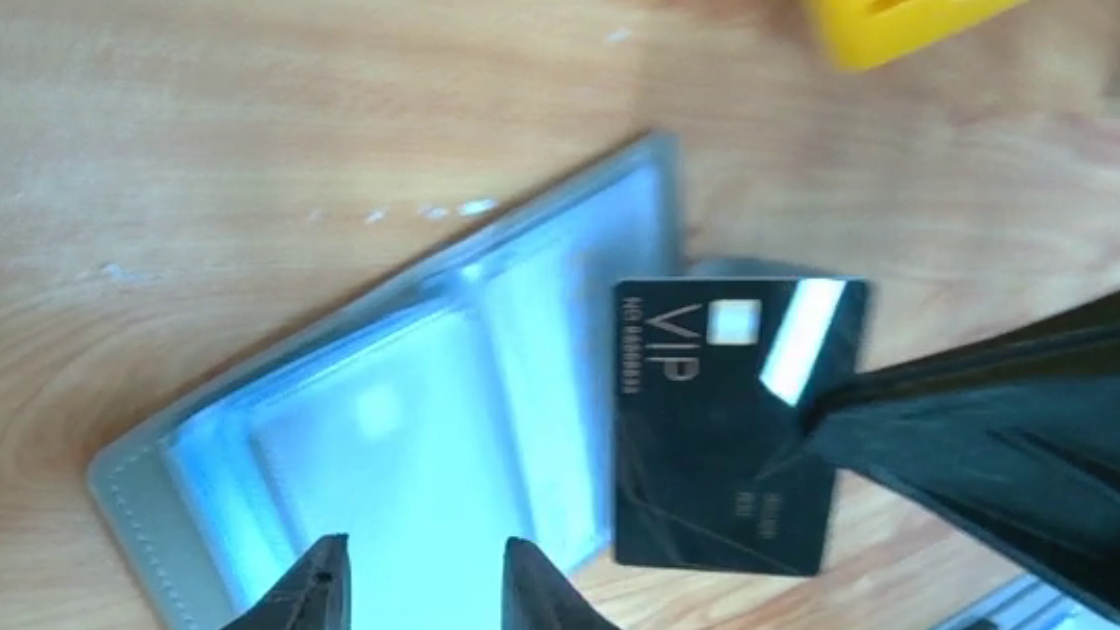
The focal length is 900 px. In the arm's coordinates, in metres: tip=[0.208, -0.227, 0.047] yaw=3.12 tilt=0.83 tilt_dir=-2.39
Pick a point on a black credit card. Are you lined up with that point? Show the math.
Black credit card: at (736, 346)
Where the gripper would land, going straight down: (301, 482)
Offset right in the picture ≈ 0.094 m
Offset up in the picture ≈ 0.022 m
Picture right, in the arm's axes = (cos(yaw), sin(yaw)) = (cos(3.12), sin(3.12)) = (-1.000, 0.022)
Picture up, in the arm's axes = (-sin(yaw), cos(yaw)) = (-0.022, -1.000)
Move = offset right × picture right + offset up × picture up = 0.094 × (-1.000, 0.022) + 0.022 × (-0.022, -1.000) = (-0.094, -0.020) m
Goal = tip + move = (0.208, -0.227) + (-0.094, -0.020) = (0.114, -0.247) m
Distance to move = √((-0.094)² + (-0.020)²) = 0.096 m
Lined up (within 0.02 m)? 0.096 ≥ 0.02, so no
